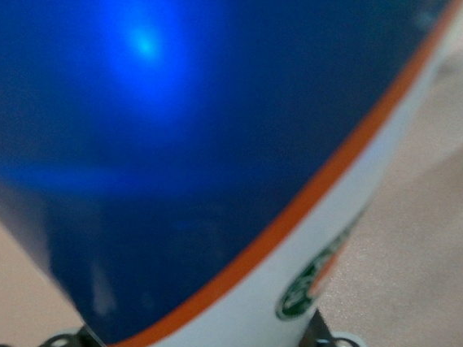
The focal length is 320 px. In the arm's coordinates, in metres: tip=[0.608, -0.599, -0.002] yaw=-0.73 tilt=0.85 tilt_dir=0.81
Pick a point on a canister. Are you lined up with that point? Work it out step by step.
Canister: pixel (212, 163)
Spot straight below the gripper: (212, 317)
Error right in the picture ≈ 0.005 m
Error up in the picture ≈ -0.005 m (as if seen from straight overhead; perspective puts the point's pixel above the landing spot)
Picture right, in the arm's axes = (cos(yaw), sin(yaw)) = (cos(-0.73), sin(-0.73)) = (0.745, -0.667)
Picture up, in the arm's axes = (-sin(yaw), cos(yaw)) = (0.667, 0.745)
Move = error right · picture right + error up · picture up = 0.005 · (0.745, -0.667) + (-0.005) · (0.667, 0.745) = (0.000, -0.007) m
Goal = tip + move = (0.608, -0.599) + (0.000, -0.007) = (0.608, -0.606) m
Distance to move = √(0.000² + (-0.007)²) = 0.007 m
Lined up (within 0.02 m)? 0.007 < 0.02, so yes
